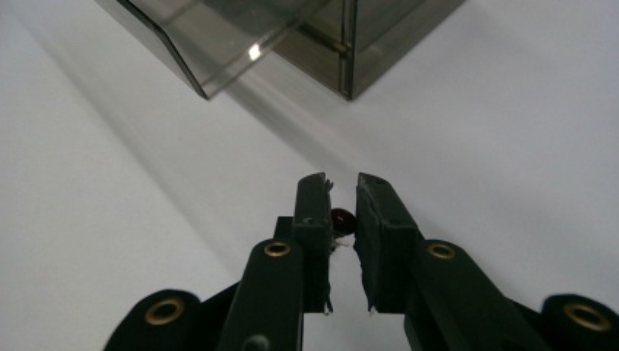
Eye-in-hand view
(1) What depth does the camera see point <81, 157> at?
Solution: Around 192 millimetres
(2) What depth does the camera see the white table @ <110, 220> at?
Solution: Around 171 millimetres
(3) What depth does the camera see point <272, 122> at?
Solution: Around 191 millimetres
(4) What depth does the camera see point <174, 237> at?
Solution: Around 163 millimetres
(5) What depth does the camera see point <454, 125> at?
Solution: Around 180 millimetres
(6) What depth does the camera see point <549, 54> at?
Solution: Around 197 millimetres
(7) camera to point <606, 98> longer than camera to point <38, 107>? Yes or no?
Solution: No
